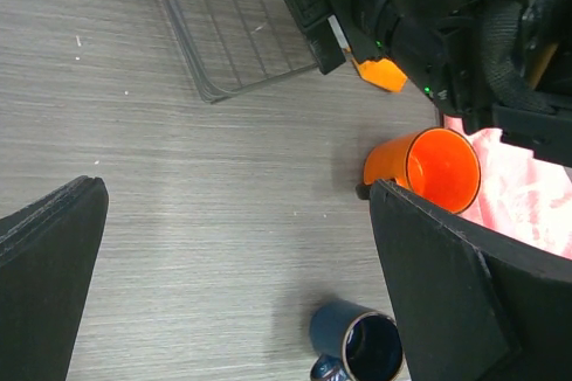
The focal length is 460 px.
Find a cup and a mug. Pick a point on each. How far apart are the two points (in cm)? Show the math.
Cup: at (364, 350), depth ≈ 42.9 cm
Mug: at (434, 171), depth ≈ 50.1 cm
Gap across the image ≈ 18.8 cm
Depth gap = 50.1 - 42.9 = 7.2 cm
Straight-line distance = √(gap across the image² + depth gap²) = √(18.8² + 7.2²) = 20.1 cm
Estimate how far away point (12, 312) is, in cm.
8.8
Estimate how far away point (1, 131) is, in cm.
40.7
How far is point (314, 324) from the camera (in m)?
0.454
